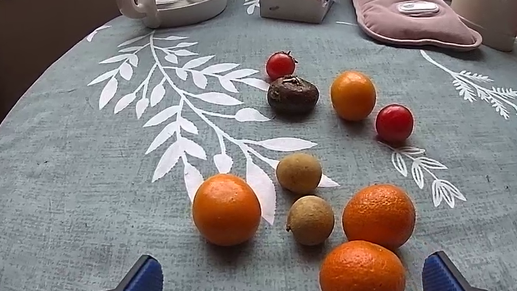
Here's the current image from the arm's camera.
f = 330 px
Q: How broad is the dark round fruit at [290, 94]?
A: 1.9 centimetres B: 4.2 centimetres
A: B
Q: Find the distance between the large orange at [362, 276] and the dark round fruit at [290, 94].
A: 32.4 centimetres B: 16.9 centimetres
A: B
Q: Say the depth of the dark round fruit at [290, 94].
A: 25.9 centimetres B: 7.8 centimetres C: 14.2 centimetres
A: A
